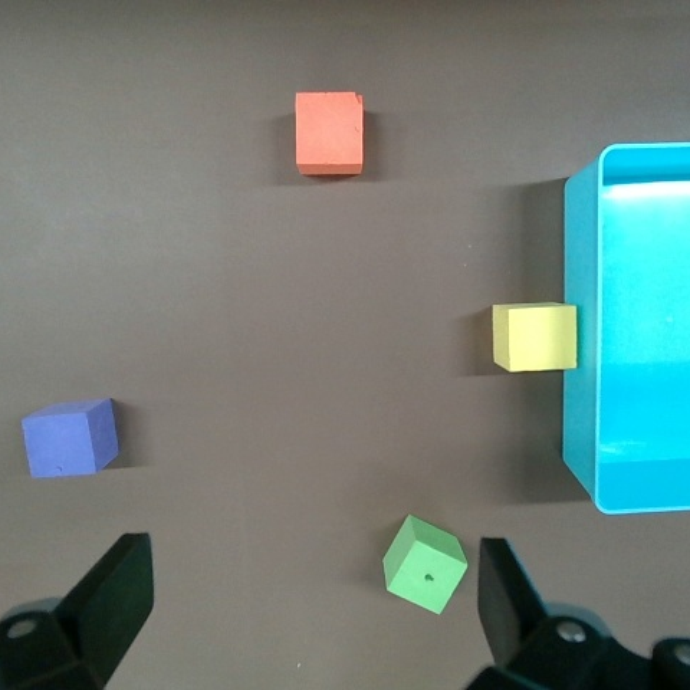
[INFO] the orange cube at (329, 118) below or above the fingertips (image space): above
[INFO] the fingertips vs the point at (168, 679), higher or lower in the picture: higher
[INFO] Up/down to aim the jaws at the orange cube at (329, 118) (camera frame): up
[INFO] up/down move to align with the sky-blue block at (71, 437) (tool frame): 0.067 m down
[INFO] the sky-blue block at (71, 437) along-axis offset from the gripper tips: 0.357 m
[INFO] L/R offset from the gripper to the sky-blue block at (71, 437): 0.257 m to the left
